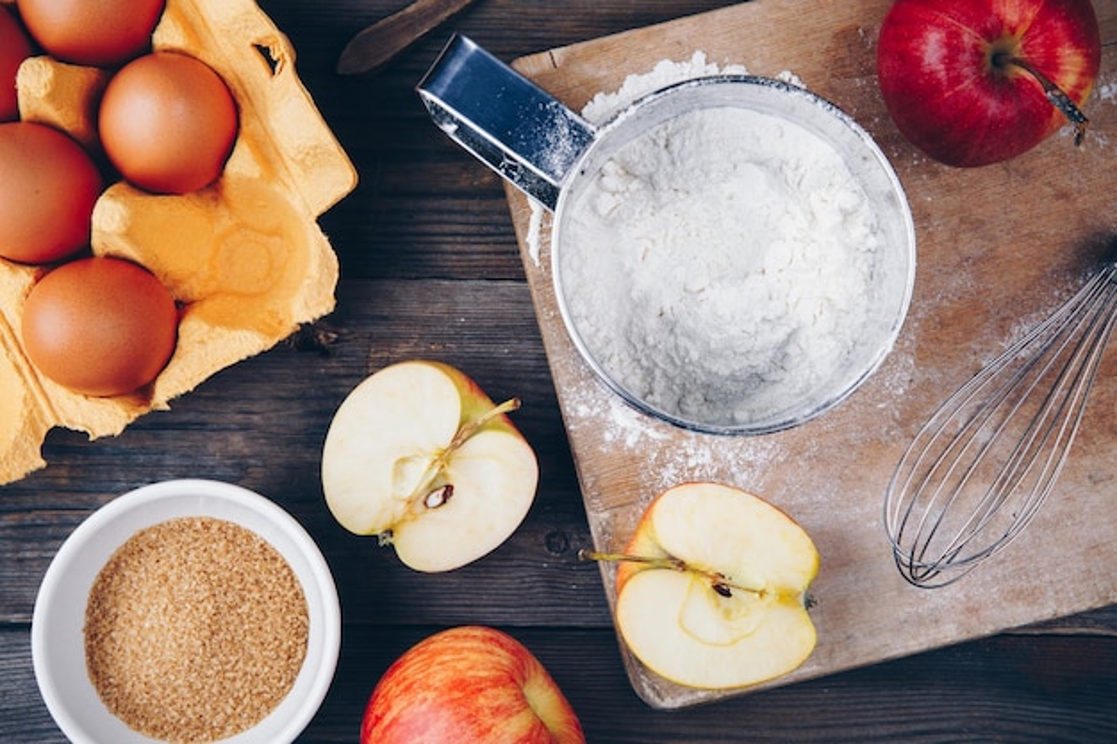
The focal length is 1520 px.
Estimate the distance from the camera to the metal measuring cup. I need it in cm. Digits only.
44.2

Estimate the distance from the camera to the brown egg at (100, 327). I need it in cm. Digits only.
45.4

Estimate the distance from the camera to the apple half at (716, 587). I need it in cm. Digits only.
46.2

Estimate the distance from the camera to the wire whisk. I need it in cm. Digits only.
48.5

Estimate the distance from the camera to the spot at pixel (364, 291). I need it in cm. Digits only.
51.7

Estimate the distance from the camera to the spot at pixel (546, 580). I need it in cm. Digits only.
52.2

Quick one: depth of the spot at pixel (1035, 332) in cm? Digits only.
47.1

